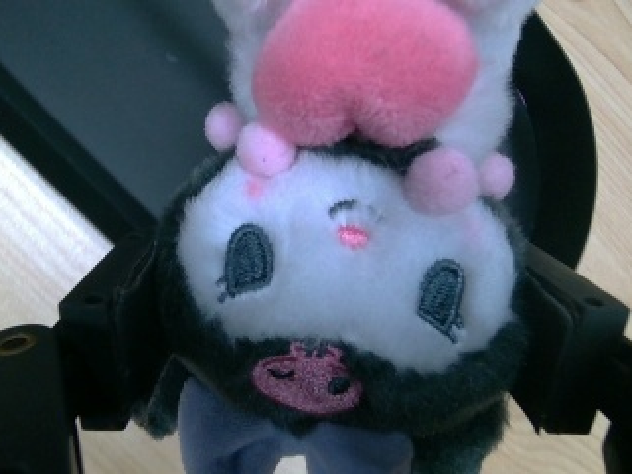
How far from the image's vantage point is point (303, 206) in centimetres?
6.1

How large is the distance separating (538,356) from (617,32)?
181 millimetres

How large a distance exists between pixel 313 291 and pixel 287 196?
0.55 inches

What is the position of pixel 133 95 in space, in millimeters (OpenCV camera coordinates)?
(-71, -55, 161)

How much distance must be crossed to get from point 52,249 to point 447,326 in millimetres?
160

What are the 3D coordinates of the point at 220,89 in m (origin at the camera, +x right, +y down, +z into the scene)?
(-0.037, -0.057, 0.165)

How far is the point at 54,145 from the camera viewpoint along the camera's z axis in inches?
6.24

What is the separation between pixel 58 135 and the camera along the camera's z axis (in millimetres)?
158

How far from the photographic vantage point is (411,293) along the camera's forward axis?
0.061m

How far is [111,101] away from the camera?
16.0 centimetres

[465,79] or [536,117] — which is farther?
[536,117]

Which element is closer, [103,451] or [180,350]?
[180,350]

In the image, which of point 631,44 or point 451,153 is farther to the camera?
point 631,44

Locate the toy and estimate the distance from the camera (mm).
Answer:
[348, 277], 61 mm

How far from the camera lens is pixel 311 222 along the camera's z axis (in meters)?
0.061

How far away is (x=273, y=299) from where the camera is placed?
0.205ft

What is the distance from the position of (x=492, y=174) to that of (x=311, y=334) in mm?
35

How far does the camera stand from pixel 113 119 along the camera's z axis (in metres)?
0.161
